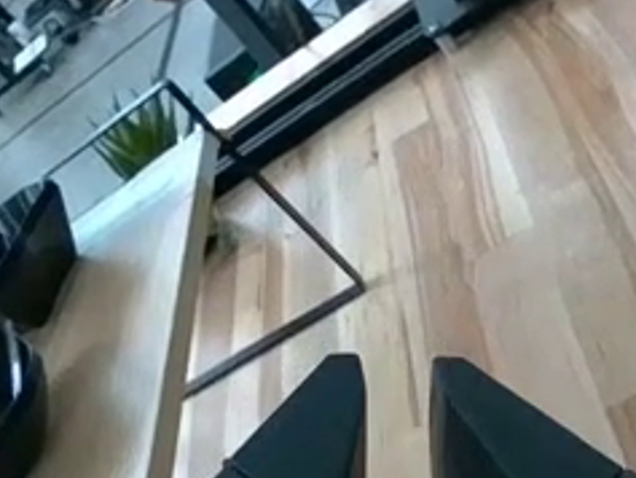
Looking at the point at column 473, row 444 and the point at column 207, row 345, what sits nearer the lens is the point at column 473, row 444.
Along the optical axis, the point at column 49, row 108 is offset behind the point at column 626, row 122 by 391.0 centimetres.
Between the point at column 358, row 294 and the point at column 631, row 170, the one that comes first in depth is the point at column 631, row 170.
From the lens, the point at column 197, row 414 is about 57.2 centimetres away.
